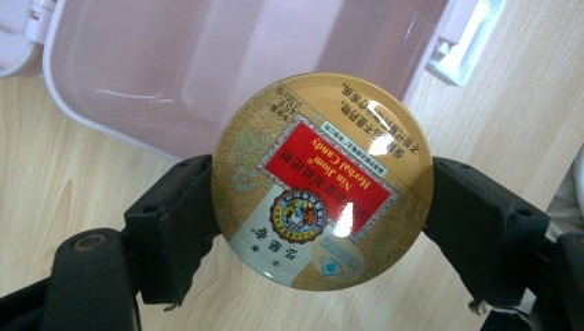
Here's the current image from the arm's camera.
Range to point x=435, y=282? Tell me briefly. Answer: Seen from the camera, point x=435, y=282 lies at a depth of 26.9 cm.
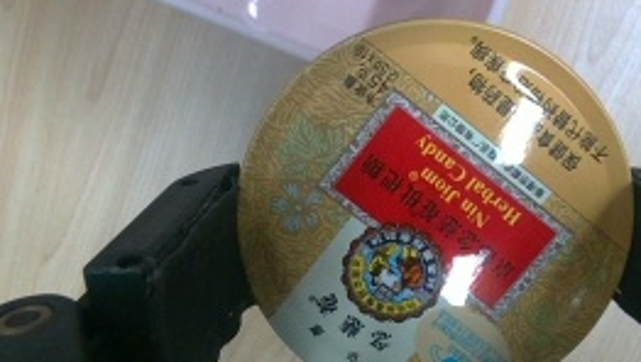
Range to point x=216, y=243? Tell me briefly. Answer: Seen from the camera, point x=216, y=243 lies at a depth of 8.6 cm.
